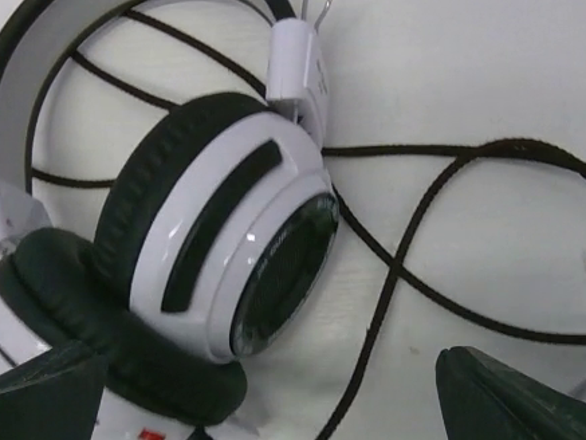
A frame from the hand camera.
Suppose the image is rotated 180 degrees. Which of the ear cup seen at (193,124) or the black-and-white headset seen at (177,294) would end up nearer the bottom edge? the ear cup
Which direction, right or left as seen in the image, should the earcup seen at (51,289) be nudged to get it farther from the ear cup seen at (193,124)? left
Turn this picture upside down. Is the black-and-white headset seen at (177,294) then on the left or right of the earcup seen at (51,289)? left
